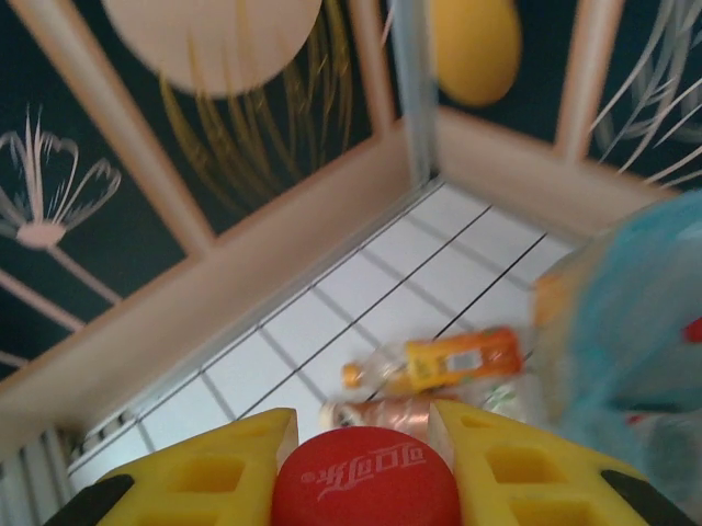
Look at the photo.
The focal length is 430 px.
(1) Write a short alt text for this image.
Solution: A yellow gripper holds a round red object above a white tiled surface with bottles lying on it.
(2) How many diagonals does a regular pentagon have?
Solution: A regular pentagon has five diagonals.
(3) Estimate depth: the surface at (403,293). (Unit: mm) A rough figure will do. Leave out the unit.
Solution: 625
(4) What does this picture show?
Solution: It shows a close view from a gripper with yellow fingers around a red object, with bottles on white tiles, a bluish plastic bag to the right, and dark panels decorated with plant designs behind.
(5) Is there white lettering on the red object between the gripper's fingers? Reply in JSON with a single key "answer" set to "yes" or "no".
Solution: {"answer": "yes"}
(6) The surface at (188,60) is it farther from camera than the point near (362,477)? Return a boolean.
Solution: True
